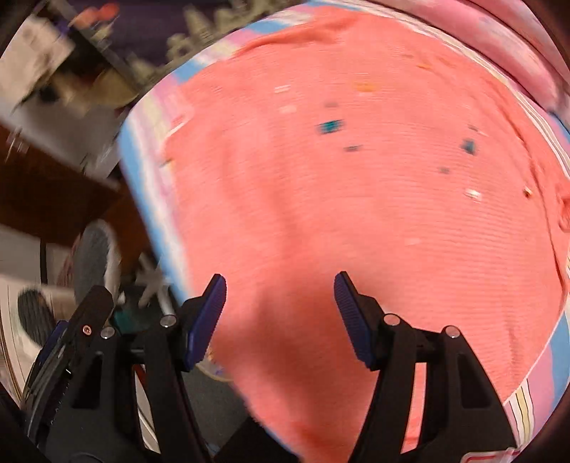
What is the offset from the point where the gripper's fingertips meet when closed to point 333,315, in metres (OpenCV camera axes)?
(0.048, 0.049, 0.064)

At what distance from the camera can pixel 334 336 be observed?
0.602 ft

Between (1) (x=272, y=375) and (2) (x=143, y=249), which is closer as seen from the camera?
(1) (x=272, y=375)

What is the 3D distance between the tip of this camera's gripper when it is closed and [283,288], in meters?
0.076

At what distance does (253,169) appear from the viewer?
10.29 inches

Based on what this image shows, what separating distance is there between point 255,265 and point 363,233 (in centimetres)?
11.6

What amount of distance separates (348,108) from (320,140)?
0.254 ft

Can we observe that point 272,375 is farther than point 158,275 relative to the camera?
No

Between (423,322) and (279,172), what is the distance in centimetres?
23.5

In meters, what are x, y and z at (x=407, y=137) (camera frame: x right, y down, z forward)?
(0.167, -0.118, 0.243)

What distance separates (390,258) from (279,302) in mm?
121

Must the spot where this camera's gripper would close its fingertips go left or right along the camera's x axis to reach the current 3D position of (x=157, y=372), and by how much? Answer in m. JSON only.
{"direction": "left", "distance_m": 0.040}

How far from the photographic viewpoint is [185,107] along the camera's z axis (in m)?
0.362

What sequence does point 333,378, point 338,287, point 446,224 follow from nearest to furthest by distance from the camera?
point 338,287 < point 333,378 < point 446,224

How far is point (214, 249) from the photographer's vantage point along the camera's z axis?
23.1 cm

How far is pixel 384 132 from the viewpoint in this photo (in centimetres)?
25.3

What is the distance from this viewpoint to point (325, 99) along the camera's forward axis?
0.961 ft

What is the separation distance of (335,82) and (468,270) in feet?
1.105

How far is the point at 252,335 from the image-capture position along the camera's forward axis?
0.653 feet

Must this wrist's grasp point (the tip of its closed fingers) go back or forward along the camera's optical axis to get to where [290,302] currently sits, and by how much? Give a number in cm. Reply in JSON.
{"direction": "forward", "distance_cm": 6.9}

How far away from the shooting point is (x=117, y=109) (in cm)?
87.6

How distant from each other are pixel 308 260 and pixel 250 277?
60mm

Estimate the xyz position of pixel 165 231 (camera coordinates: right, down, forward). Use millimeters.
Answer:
(-177, 9, 300)

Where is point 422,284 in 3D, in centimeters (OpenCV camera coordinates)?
(14.6, 6.2, 18.9)

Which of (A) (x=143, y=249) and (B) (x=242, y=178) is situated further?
(A) (x=143, y=249)

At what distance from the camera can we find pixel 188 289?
26.8cm

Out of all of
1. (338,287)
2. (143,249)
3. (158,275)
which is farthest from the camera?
(143,249)
